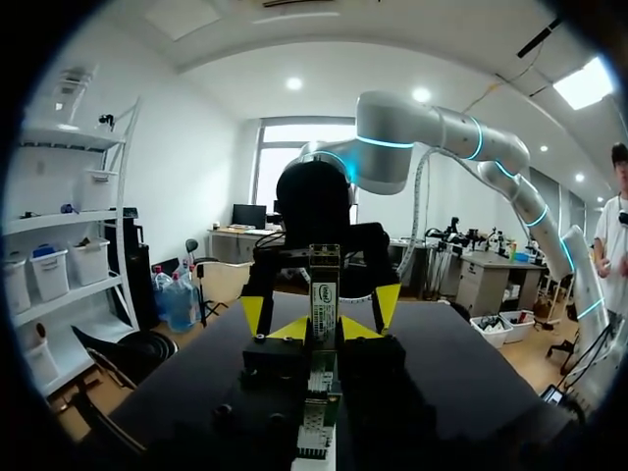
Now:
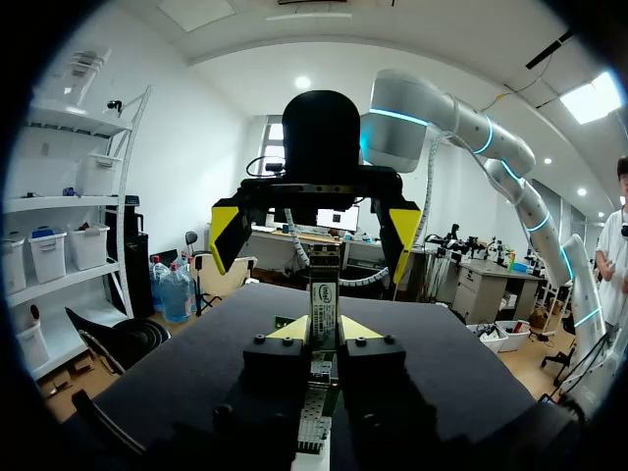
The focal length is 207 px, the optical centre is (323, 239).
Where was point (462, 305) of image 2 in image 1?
[466, 298]
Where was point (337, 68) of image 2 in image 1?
[327, 67]
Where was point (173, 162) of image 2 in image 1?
[169, 171]
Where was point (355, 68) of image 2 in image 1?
[345, 66]
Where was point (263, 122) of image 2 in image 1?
[257, 125]
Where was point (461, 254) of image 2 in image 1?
[462, 247]
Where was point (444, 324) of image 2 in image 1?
[445, 322]
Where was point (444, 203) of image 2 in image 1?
[442, 197]
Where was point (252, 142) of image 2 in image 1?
[247, 147]
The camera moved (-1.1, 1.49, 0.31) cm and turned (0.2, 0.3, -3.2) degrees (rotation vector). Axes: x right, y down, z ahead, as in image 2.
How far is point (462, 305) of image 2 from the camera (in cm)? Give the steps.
Same point in image 1: (466, 298)
Lens distortion: too large to triangulate
Depth by eye ≈ 162.2 cm
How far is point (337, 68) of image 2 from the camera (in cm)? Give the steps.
Same point in image 1: (327, 67)
Lens distortion: too large to triangulate
Depth by eye ≈ 159.2 cm
